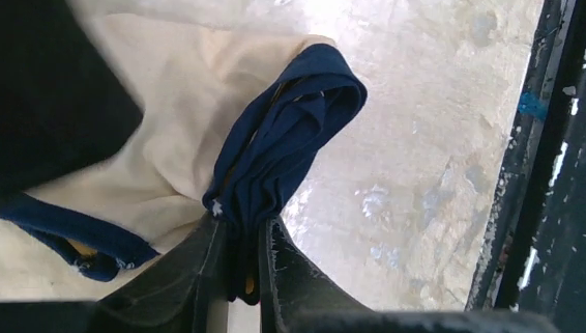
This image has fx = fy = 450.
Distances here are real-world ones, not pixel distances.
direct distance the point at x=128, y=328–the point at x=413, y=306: 17 centimeters
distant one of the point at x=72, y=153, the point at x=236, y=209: the point at x=236, y=209
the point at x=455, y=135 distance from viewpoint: 17 centimeters
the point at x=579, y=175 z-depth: 19 centimeters
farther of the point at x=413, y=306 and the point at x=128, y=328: the point at x=413, y=306
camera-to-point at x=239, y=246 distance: 13 centimeters
